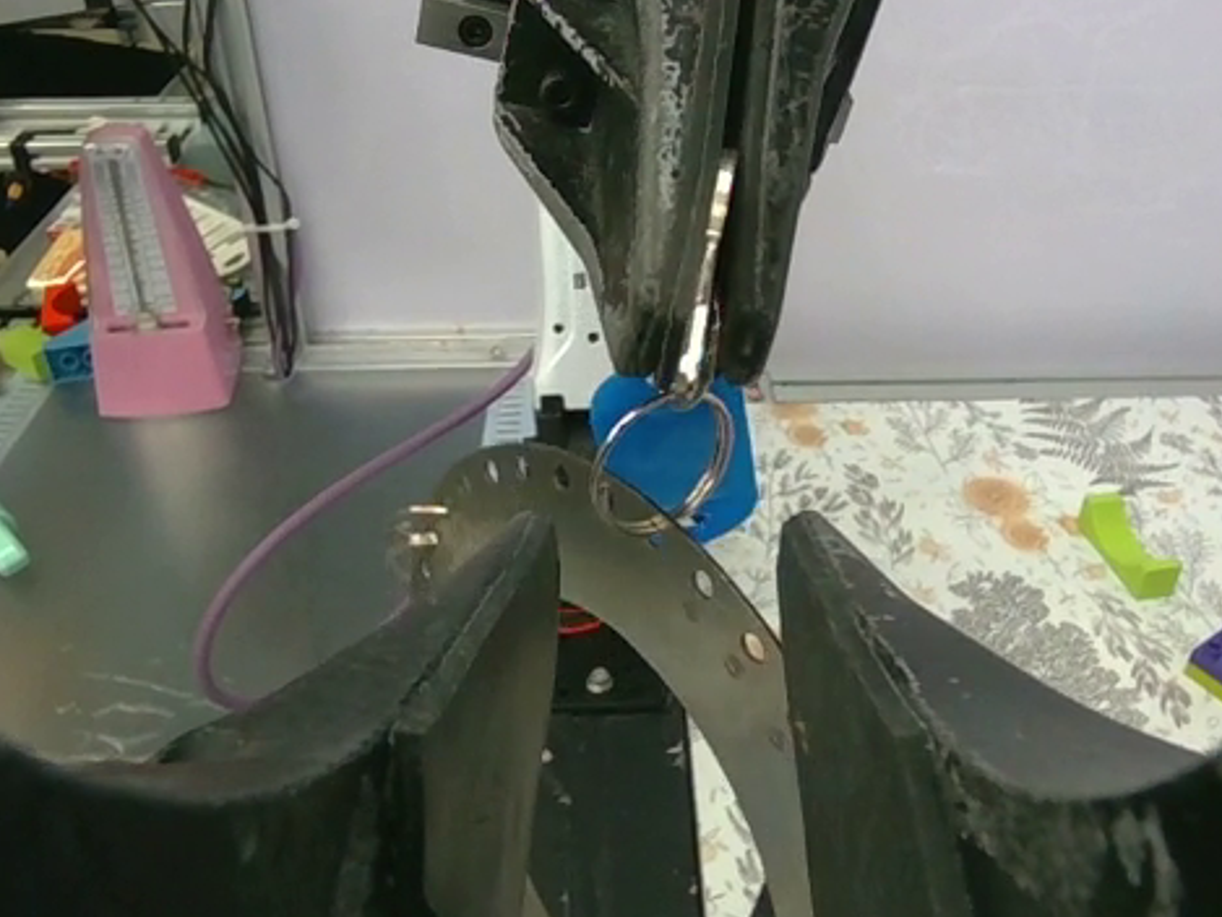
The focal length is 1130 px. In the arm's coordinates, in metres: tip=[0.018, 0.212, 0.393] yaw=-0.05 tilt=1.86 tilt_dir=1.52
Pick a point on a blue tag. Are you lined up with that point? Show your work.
Blue tag: at (657, 459)
Spot straight below the gripper: (666, 534)
Offset right in the picture ≈ -0.001 m
Offset up in the picture ≈ 0.012 m
Picture right, in the arm's axes = (cos(yaw), sin(yaw)) = (cos(-0.05), sin(-0.05)) = (0.999, -0.050)
Picture up, in the arm's axes = (-sin(yaw), cos(yaw)) = (0.050, 0.999)
Move = offset right * picture right + offset up * picture up = -0.001 * (0.999, -0.050) + 0.012 * (0.050, 0.999) = (0.000, 0.012) m
Goal = tip + move = (0.018, 0.212) + (0.000, 0.012) = (0.018, 0.224) m
Distance to move = sqrt(0.000^2 + 0.012^2) = 0.012 m
Lined up (within 0.02 m)? 0.012 < 0.02, so yes
